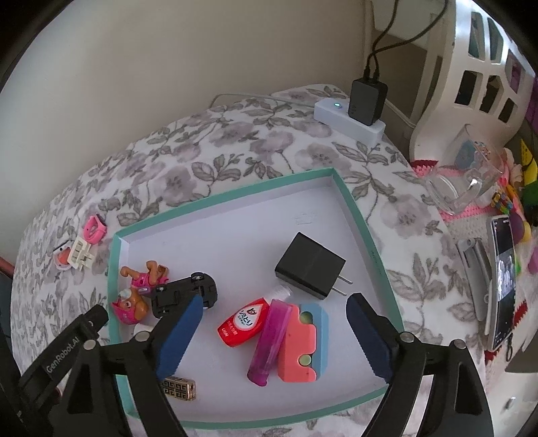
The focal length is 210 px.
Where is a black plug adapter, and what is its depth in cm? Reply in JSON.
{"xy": [309, 266], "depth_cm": 17.3}
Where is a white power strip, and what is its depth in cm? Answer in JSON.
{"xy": [347, 120], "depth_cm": 26.1}
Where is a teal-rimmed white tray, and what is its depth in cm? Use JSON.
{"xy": [355, 213], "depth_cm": 19.6}
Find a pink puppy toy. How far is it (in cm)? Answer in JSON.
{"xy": [135, 296], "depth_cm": 17.8}
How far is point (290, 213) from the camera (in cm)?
22.9
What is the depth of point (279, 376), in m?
0.145
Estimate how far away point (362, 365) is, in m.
0.152
